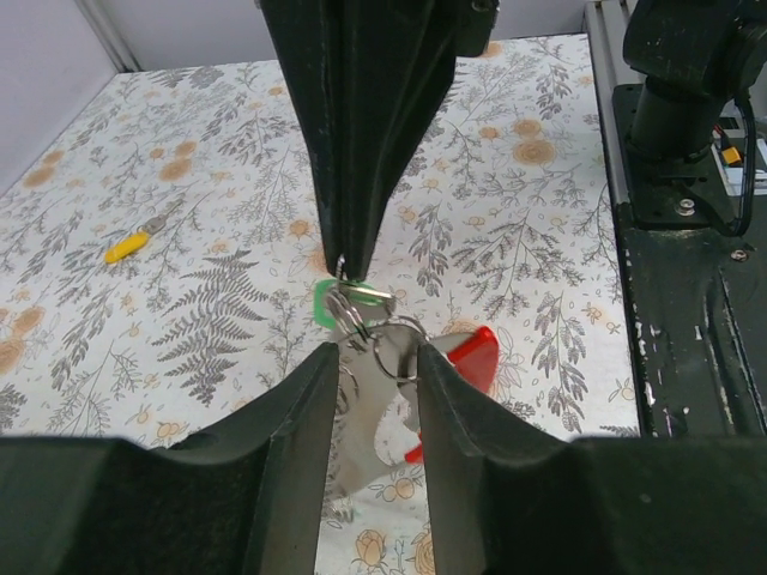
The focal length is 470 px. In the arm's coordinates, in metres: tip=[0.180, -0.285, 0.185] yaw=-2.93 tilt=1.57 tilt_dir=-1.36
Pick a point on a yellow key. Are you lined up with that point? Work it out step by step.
Yellow key: at (132, 244)
Going straight down, the gripper lands at: (374, 352)
Error right in the image ≈ -0.283 m
Error up in the image ≈ 0.258 m
Image right, in the arm's axes = (cos(yaw), sin(yaw)) = (cos(-2.93), sin(-2.93)) = (-0.978, -0.210)
Image up, in the arm's axes = (-sin(yaw), cos(yaw)) = (0.210, -0.978)
Move = error right × image right + error up × image up = -0.283 × (-0.978, -0.210) + 0.258 × (0.210, -0.978) = (0.331, -0.193) m
New position = tip + move = (0.180, -0.285) + (0.331, -0.193) = (0.511, -0.478) m
Length of the move = √(0.331² + (-0.193)²) = 0.383 m
Lined up (within 0.02 m)? 0.383 ≥ 0.02, so no
